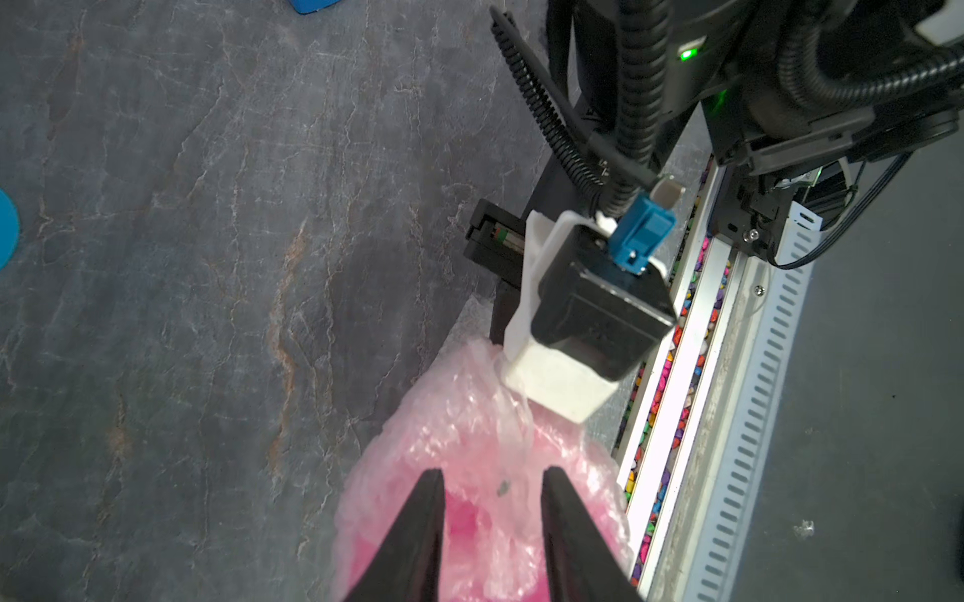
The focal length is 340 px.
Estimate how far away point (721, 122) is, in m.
0.157
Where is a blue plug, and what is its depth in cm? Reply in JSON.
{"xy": [644, 234], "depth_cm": 8.9}
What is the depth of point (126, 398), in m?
0.231
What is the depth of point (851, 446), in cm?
32.0
